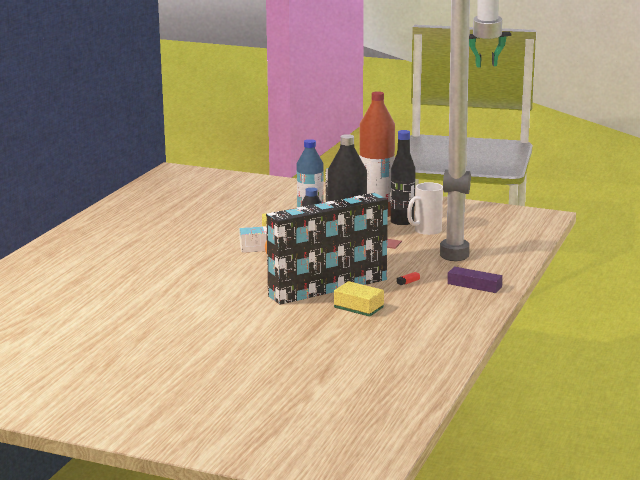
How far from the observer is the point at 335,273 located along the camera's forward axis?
9.322ft

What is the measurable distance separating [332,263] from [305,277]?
6.9 centimetres

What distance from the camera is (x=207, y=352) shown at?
101.57 inches

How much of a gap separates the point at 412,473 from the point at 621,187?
3578 millimetres

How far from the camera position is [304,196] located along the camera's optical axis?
129.27 inches

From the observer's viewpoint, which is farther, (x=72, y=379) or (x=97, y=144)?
(x=97, y=144)

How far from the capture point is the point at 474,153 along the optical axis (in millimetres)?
4432

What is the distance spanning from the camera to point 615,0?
242.43 inches

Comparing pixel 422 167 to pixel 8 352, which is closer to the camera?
pixel 8 352

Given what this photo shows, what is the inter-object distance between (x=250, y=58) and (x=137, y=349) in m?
5.327

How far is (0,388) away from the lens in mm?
2442

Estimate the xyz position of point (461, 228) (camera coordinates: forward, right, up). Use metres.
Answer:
(3.007, 0.324, 0.026)

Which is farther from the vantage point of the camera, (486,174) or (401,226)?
(486,174)

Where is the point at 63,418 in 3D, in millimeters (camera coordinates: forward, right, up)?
(2333, -455, -317)

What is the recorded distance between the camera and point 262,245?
307.8 centimetres

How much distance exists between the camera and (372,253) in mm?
2875

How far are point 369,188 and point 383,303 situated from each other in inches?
22.06

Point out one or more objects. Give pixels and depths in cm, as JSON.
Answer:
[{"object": "bottle", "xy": [378, 147], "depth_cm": 322.5}]
